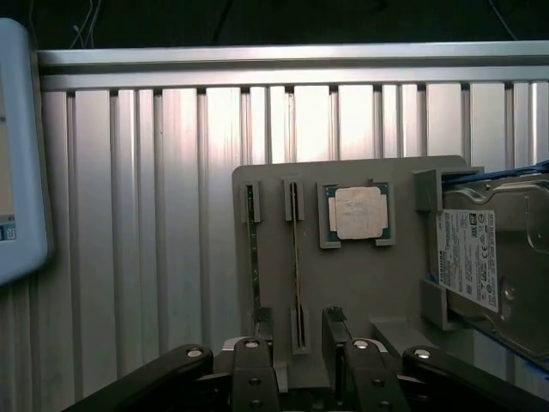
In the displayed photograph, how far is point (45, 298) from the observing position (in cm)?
30.8

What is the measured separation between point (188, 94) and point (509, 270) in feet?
0.920

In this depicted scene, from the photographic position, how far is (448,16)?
1.120 meters

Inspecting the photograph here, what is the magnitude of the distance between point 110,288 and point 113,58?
0.210 meters

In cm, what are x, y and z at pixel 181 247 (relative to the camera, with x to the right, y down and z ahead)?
(-8.4, 3.4, 30.8)

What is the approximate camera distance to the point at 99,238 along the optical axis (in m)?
0.308

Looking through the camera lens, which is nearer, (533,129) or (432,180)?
(432,180)

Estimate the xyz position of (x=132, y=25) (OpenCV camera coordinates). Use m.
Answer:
(-0.470, -0.617, 1.116)

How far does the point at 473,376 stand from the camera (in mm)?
88

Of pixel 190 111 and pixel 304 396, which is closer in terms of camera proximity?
pixel 304 396

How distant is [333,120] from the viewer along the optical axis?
30.8 centimetres

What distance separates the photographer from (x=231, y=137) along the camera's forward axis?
30.8cm

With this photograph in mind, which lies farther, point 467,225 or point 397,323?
point 397,323

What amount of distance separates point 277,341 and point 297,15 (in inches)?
43.67

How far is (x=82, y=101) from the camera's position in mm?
309

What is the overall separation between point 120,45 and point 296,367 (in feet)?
3.918

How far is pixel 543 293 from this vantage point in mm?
167

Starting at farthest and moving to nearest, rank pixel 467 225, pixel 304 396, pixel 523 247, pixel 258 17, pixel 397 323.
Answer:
pixel 258 17 > pixel 397 323 > pixel 304 396 > pixel 467 225 > pixel 523 247

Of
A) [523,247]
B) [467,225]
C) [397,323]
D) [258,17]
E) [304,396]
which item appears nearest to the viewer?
[523,247]

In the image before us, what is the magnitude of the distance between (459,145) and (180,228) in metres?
0.264

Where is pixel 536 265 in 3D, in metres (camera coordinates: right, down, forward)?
(0.134, 0.028, 0.170)

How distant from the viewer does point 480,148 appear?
304mm

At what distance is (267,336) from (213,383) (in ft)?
0.082
